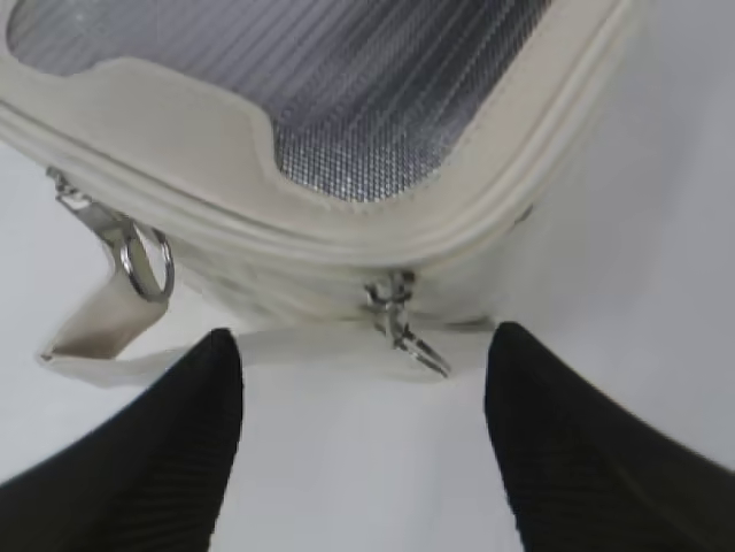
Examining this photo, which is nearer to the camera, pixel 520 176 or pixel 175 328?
pixel 520 176

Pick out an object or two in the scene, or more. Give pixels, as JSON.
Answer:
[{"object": "silver zipper slider", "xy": [396, 315]}]

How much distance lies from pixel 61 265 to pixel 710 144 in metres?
0.282

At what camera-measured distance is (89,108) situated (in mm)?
136

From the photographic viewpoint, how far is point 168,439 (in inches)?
3.17

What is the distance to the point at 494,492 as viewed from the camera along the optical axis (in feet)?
0.623

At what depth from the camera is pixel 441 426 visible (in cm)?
20.1

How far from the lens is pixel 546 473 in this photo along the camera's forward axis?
0.291 feet

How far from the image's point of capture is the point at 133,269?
0.584 ft

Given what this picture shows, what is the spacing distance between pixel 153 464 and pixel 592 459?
0.057 metres

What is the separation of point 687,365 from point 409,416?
97mm

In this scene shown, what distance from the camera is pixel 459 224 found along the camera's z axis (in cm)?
11.5

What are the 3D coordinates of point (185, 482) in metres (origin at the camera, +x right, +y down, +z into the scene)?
(-0.029, 0.035, 0.088)

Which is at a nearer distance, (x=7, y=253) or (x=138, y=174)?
(x=138, y=174)

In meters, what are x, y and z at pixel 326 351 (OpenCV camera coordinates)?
(-0.017, 0.037, 0.218)

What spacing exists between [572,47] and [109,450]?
0.397 feet

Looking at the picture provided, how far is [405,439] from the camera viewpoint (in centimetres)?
20.1

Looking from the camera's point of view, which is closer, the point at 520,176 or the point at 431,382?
the point at 520,176
